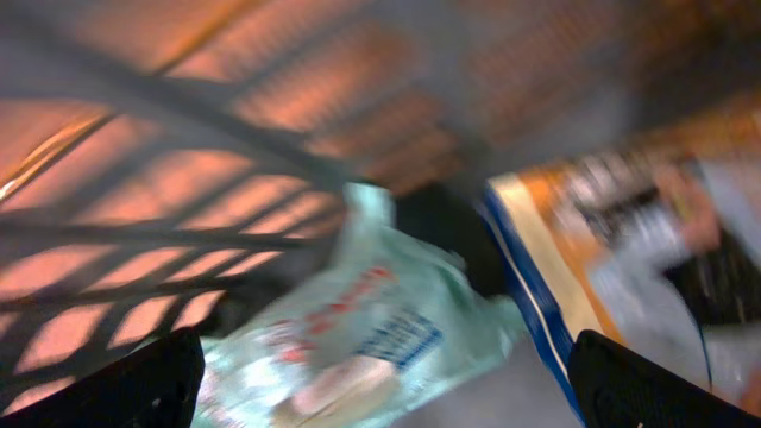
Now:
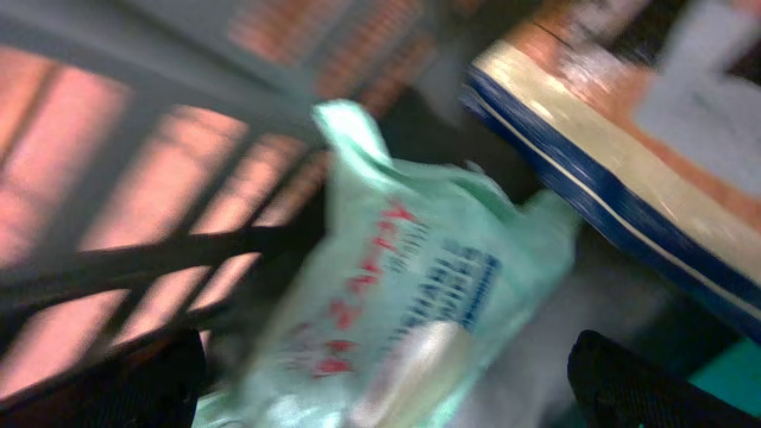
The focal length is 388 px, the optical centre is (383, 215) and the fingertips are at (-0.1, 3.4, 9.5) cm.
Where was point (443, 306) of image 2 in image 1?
[384, 350]
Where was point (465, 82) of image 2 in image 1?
[479, 192]
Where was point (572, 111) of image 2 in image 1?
[546, 249]
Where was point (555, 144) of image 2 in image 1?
[527, 267]
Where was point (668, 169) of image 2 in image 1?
[598, 324]
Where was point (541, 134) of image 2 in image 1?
[520, 255]
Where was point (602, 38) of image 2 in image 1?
[584, 208]
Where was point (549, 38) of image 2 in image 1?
[549, 189]
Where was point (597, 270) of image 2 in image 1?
[526, 374]
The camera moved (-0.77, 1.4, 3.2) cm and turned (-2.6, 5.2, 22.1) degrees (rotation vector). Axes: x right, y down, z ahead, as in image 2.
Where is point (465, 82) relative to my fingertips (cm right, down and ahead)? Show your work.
In image 1: (479, 192)
Lens distortion: small
Without the rotation = (479, 192) rotated by (2.6, -5.2, -22.1) degrees = (425, 148)
Parallax in y = 148 - 82 = 66 px
Pixels from centre = 148 - 215 = -67 px
Depth = (focal length * move down - pixels from centre * move ahead) / parallax = (388 * 1.4 - (-67) * 3.2) / 66 = (543.2 - (-214.4)) / 66 = 757.6 / 66 = 11.5 cm
Right of the camera = (x - centre x) * depth / focal length = (465 - 383) * 11.5 / 388 = 2.4 cm
Down from the camera = (y - centre y) * depth / focal length = (82 - 215) * 11.5 / 388 = -3.9 cm
Offset = (right, down, depth) - fingertips = (2.4, -3.9, 11.5) - (-0.1, 3.4, 9.5) = (2.5, -7.3, 2.0) cm
Is that point where the fingertips would close? no
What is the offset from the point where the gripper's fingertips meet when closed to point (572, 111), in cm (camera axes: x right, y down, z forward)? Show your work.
In image 1: (546, 249)
Lens distortion: small
Without the rotation = (546, 249) rotated by (2.6, -5.2, -22.1) degrees = (504, 176)
Parallax in x = 504 - 572 = -68 px
Pixels from centre = 504 - 383 = 121 px
Depth = (focal length * move right - pixels from centre * move ahead) / parallax = (388 * (-0.77) - 121 * 3.2) / (-68) = (-298.76 - 387.2) / (-68) = -685.96 / (-68) = 10.1 cm
Right of the camera = (x - centre x) * depth / focal length = (572 - 383) * 10.1 / 388 = 4.9 cm
Down from the camera = (y - centre y) * depth / focal length = (111 - 215) * 10.1 / 388 = -2.7 cm
Offset = (right, down, depth) - fingertips = (4.9, -2.7, 10.1) - (-0.1, 3.4, 9.5) = (5.0, -6.1, 0.6) cm
Is that point where the fingertips would close? no
